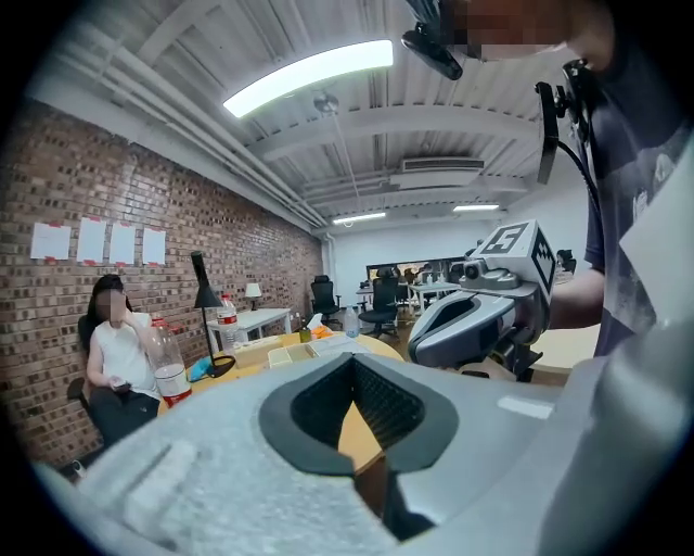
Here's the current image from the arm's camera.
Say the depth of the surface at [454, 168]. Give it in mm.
I'd say 2053mm.

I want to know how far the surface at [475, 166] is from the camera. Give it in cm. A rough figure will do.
Its depth is about 191cm.

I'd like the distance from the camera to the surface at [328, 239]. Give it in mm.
About 4645mm from the camera.

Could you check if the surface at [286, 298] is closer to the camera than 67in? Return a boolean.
False

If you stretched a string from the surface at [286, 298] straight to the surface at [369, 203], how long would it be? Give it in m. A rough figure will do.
It's about 3.06m.

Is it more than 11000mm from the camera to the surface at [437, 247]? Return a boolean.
False

